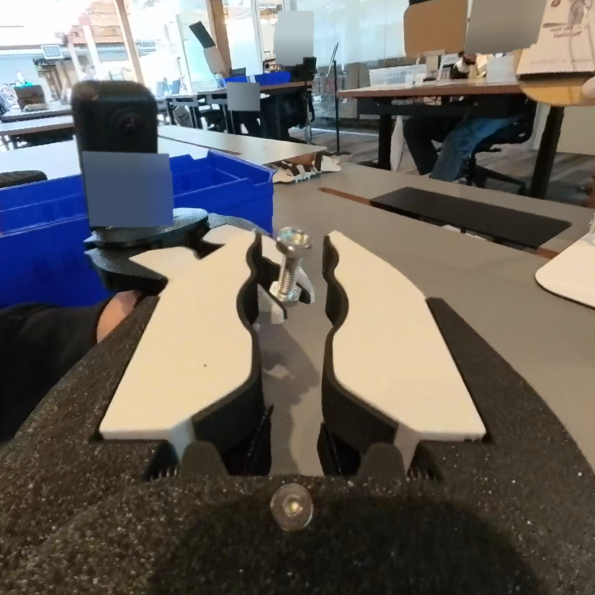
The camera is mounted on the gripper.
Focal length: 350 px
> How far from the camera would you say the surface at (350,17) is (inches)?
The camera is 174.3 inches from the surface at (350,17).
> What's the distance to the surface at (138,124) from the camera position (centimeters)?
Approximately 19.8 centimeters.
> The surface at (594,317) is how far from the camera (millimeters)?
The camera is 289 millimeters from the surface at (594,317).
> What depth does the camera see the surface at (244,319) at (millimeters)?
90 millimeters, roughly.
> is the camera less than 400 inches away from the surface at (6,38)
Yes
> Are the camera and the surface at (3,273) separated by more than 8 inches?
Yes
